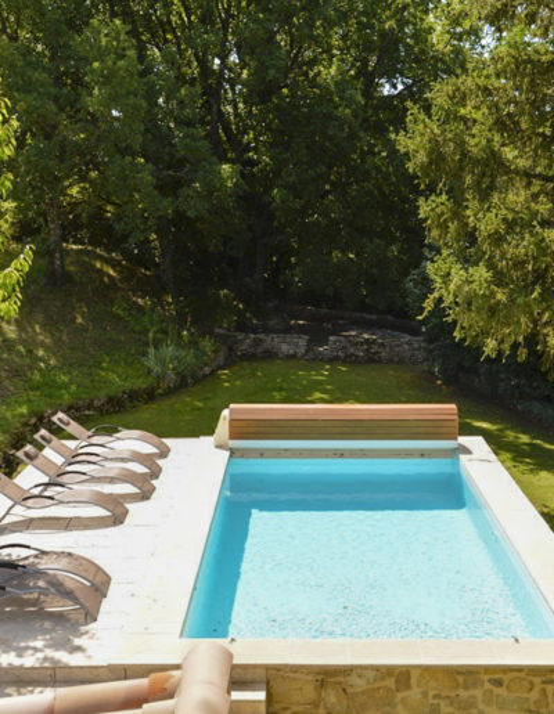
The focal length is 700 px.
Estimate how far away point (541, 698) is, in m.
6.133
